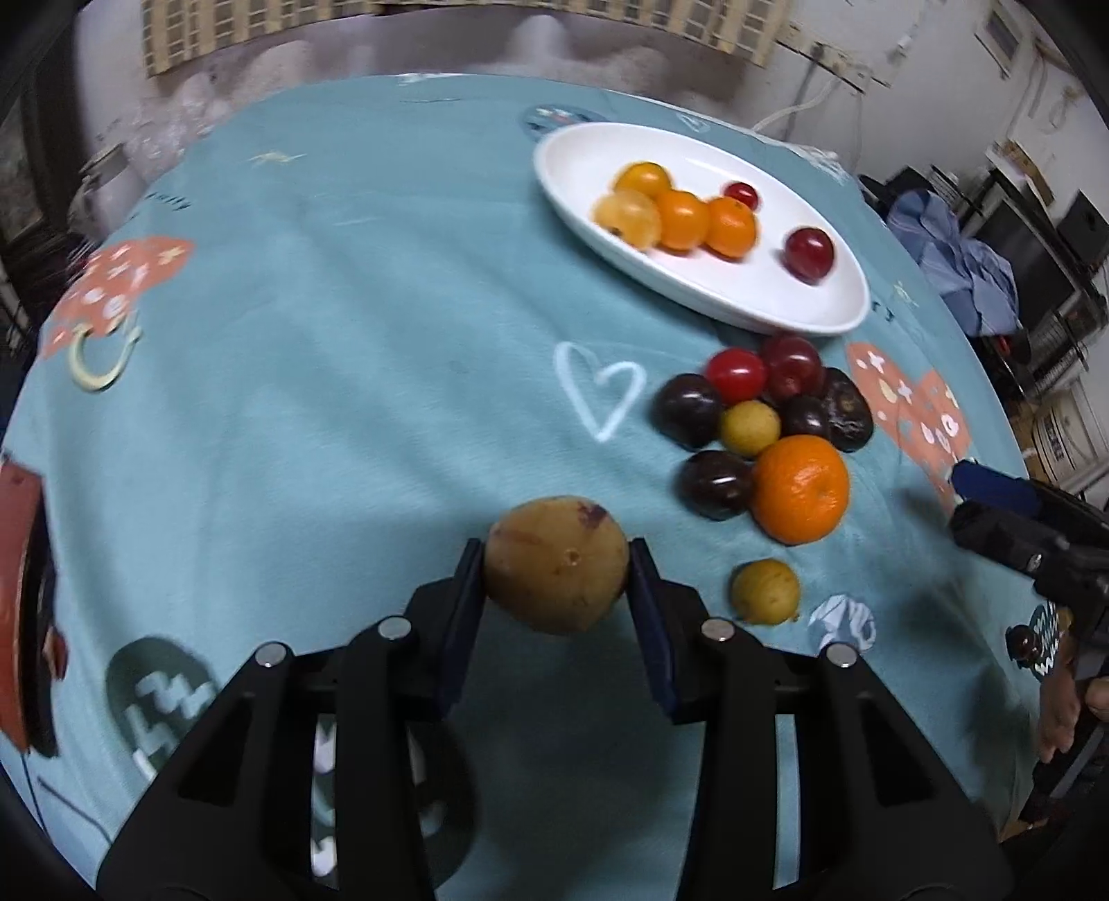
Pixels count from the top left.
**Question:** Does the teal cloth at (346,312) appear somewhere other than left of the photo's centre?
**Answer:** No.

**Question:** Stitching this image onto the right end of a panorama, would the small yellow fruit at (764,590) sit nearer the stitch line than the far edge?
**Answer:** No.

**Question:** With 12 o'clock as straight ahead, which is closer to the direction of the small yellow fruit at (764,590) for a viewer in front of the camera looking back at it: 9 o'clock or 3 o'clock?
**Answer:** 9 o'clock.

